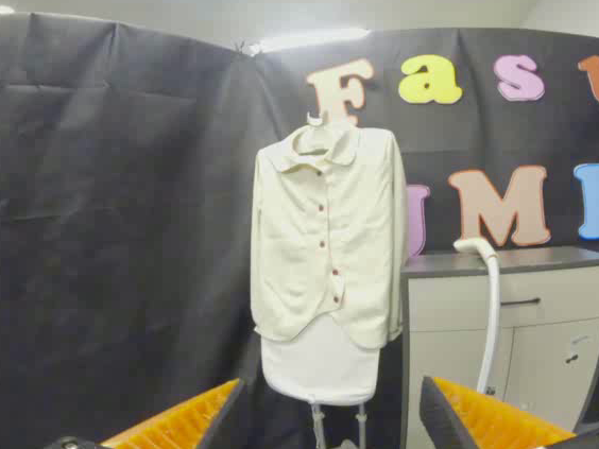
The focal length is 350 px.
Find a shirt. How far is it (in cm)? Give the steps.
Location: (329, 202)
Endpoints: (252, 231), (406, 237)
Size in the image = sqrt((406 - 252)^2 + (237 - 231)^2) = 154 px
Physical size ≈ 40.5 cm
Distance = focal length * physical size / size in the image = 350 * 40.5 / 154 = 92.0 cm
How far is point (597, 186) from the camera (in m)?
0.953
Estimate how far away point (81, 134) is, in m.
0.654
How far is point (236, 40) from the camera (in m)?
1.285
